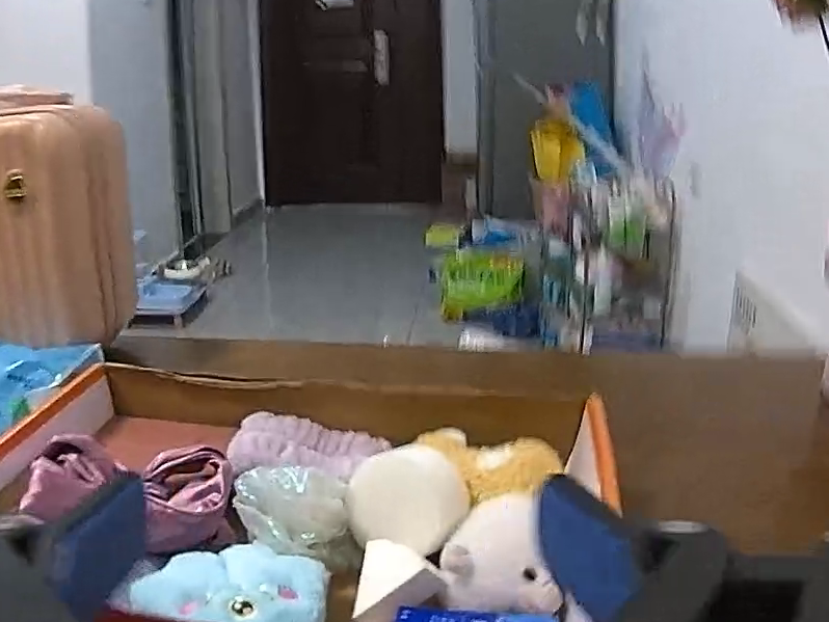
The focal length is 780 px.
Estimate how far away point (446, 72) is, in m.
4.605
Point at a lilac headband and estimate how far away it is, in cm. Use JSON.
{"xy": [308, 443], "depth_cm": 46.0}
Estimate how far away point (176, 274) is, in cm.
330.8
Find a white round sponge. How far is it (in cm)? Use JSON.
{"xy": [408, 495], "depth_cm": 37.7}
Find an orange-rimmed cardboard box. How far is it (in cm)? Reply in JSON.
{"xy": [598, 445], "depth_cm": 38.8}
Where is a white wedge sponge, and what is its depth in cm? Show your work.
Position in the image: (391, 578)
Endpoints: (359, 580), (433, 597)
Apparent size = √((433 - 359)² + (597 - 580)²) = 76 px
Real size ≈ 3.6 cm
Distance from the camera = focal length × real size / apparent size = 780 × 3.6 / 76 = 36.9 cm
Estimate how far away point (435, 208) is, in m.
4.793
